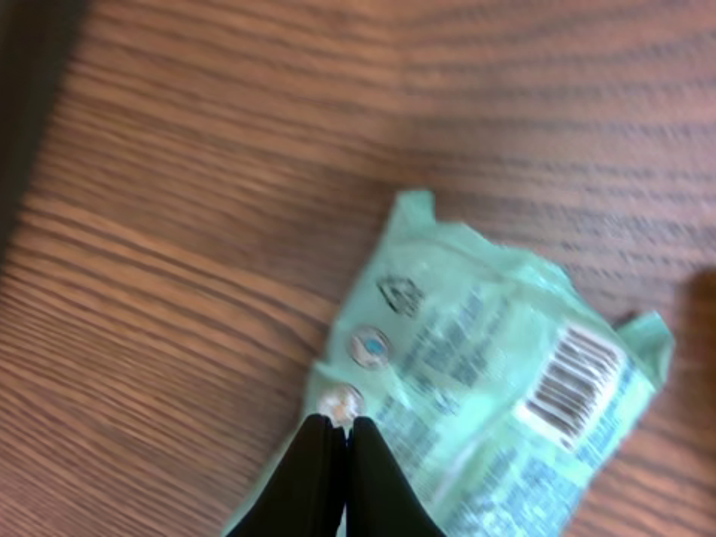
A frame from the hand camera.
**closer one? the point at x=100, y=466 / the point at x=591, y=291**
The point at x=591, y=291

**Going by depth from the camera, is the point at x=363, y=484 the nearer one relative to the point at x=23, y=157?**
Yes

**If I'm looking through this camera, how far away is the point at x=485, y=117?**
144 millimeters

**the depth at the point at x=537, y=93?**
141 millimeters

